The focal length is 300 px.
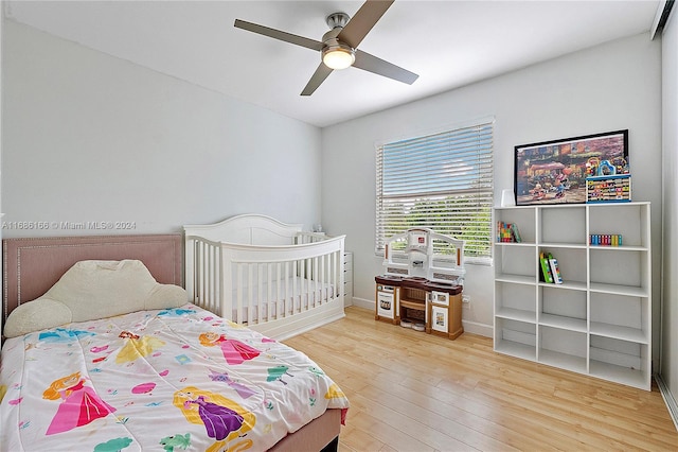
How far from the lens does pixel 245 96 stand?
324cm

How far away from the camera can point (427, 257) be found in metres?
3.15

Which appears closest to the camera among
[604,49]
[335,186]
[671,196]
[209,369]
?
[209,369]

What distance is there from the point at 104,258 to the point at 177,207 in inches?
28.5

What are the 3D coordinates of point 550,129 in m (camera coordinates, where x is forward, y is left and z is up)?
(2.56, -1.80, 0.82)

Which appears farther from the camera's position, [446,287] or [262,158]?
[262,158]

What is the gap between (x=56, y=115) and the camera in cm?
221

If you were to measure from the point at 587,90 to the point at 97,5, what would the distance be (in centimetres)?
357

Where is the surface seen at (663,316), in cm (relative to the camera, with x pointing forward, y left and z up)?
(207, -224, -63)

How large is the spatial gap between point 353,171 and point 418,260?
1505mm

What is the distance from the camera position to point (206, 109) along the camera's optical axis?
10.00 feet

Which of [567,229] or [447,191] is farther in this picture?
[447,191]

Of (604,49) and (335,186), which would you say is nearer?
(604,49)

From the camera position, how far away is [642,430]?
5.23 feet

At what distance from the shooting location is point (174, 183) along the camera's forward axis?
2.83 m

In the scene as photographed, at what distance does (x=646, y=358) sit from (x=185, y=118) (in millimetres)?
4143

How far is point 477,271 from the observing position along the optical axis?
9.80ft

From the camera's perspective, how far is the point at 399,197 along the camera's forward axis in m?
3.59

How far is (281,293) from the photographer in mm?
3039

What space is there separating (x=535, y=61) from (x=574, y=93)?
43cm

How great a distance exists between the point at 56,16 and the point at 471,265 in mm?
3824

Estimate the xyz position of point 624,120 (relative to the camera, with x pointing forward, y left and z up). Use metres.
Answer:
(2.26, -2.15, 0.79)

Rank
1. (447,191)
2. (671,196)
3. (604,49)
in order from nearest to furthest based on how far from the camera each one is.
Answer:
1. (671,196)
2. (604,49)
3. (447,191)
